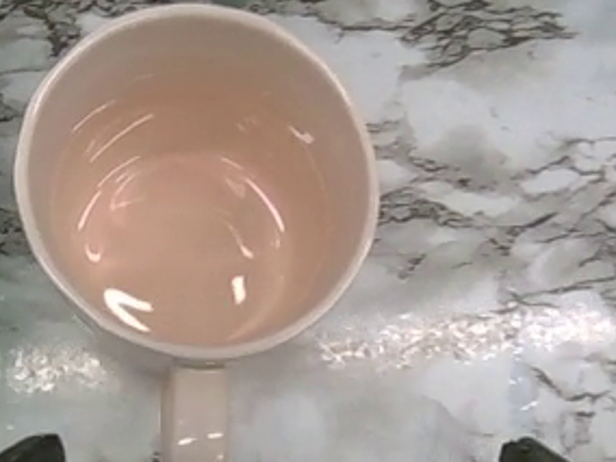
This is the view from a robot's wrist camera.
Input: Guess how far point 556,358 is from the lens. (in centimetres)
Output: 31 centimetres
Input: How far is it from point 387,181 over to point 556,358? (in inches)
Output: 4 inches
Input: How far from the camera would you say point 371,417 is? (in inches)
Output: 11 inches
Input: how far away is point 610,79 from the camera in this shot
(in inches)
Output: 14 inches
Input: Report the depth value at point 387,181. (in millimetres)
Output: 313 millimetres
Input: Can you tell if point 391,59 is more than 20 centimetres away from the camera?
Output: yep
